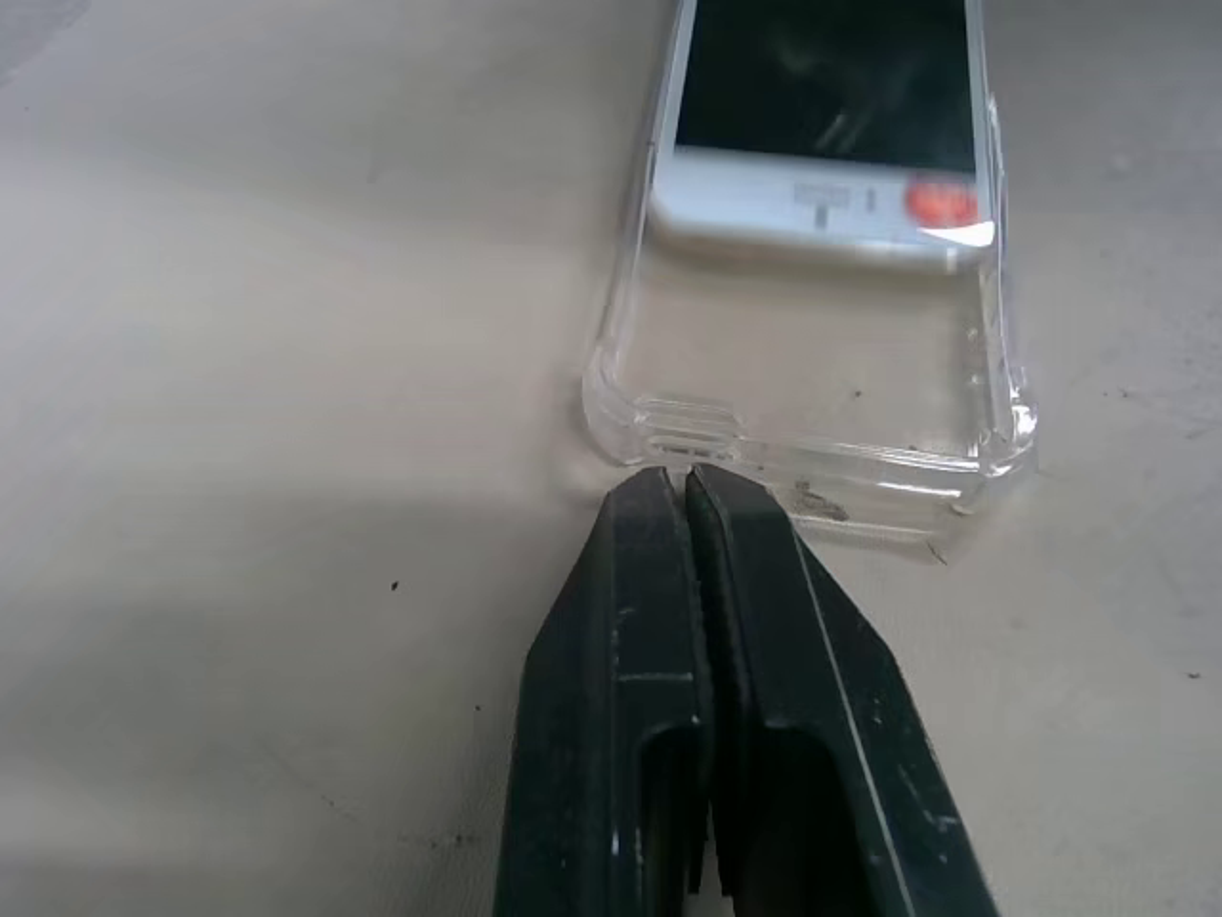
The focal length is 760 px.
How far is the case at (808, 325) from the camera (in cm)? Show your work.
Real size ~ 6.3 cm
Edge pixels: (604, 324), (1011, 326)
Apparent size = sqrt((1011 - 604)**2 + (326 - 324)**2) = 407 px
Distance = focal length * real size / apparent size = 760 * 6.3 / 407 = 11.8 cm
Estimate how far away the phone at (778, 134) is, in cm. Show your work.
Real size ~ 5.6 cm
Edge pixels: (655, 134), (991, 134)
Apparent size = 991 - 655 = 336 px
Distance = focal length * real size / apparent size = 760 * 5.6 / 336 = 12.7 cm
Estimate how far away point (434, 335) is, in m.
0.120
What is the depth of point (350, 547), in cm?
10.3
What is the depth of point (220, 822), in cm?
8.6
